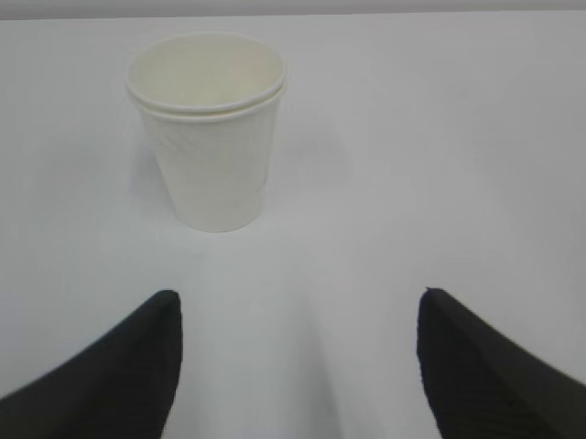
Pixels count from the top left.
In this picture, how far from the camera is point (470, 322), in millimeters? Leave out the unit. 95
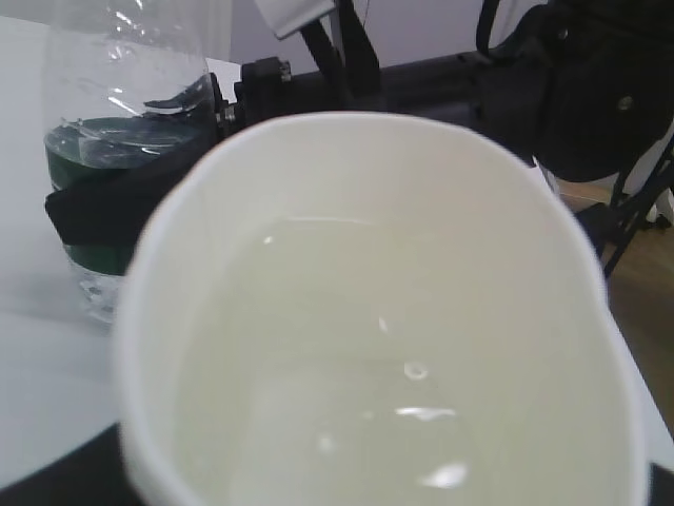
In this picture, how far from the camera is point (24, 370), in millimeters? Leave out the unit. 206
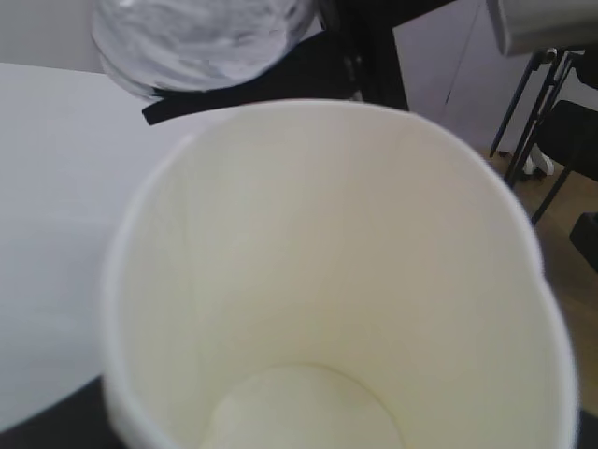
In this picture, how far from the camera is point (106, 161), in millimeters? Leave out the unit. 346
